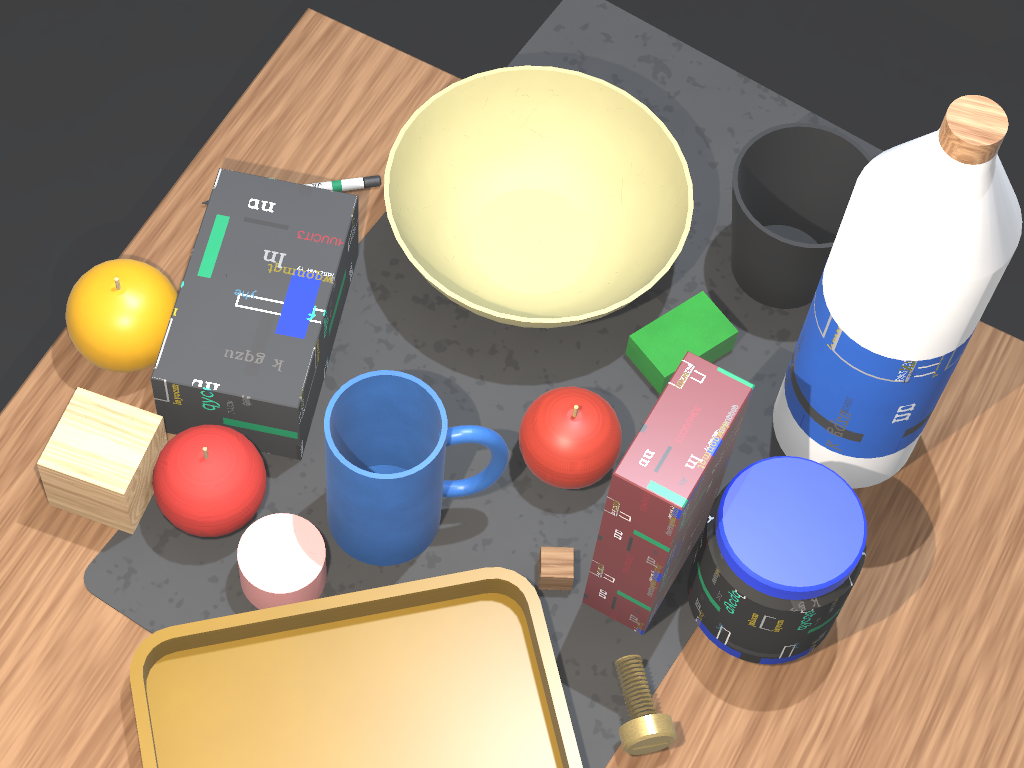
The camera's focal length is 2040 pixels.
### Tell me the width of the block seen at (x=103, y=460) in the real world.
0.06 meters.

